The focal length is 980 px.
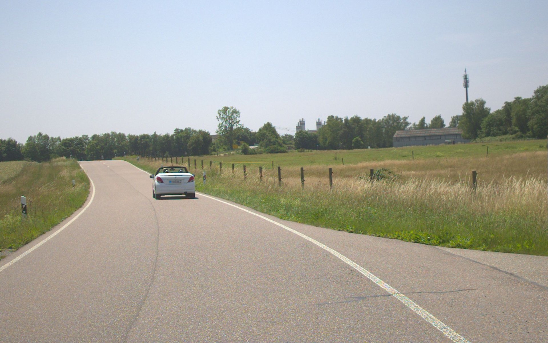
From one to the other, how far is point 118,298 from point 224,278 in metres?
1.90

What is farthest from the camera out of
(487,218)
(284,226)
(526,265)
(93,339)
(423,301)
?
(284,226)

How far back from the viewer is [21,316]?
10650 mm

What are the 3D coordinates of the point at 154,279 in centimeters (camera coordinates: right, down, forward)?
(-157, 147, 1303)

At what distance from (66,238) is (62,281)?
9179 millimetres

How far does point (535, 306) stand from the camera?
10.1 metres

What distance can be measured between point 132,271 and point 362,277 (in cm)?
349

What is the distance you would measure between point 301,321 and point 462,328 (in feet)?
4.97

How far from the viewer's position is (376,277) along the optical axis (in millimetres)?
12725

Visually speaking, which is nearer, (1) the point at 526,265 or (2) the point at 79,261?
(1) the point at 526,265

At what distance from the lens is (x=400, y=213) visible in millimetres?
21324

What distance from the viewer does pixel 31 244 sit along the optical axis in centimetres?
2228

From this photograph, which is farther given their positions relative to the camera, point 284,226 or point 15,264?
point 284,226

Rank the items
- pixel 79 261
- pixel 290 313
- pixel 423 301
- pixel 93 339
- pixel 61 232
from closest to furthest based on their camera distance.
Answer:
pixel 93 339 → pixel 290 313 → pixel 423 301 → pixel 79 261 → pixel 61 232

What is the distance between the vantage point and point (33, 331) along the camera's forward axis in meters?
9.44

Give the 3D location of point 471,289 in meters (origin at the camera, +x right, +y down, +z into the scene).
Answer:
(2.32, 1.41, 11.40)

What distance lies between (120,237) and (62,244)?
4.10 ft

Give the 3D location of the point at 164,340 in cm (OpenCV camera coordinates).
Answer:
(-92, 146, 833)

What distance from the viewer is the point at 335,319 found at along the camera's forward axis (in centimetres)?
946

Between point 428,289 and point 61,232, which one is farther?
point 61,232

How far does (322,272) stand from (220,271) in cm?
144

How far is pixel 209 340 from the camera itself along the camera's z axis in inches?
332

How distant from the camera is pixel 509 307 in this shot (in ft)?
32.8
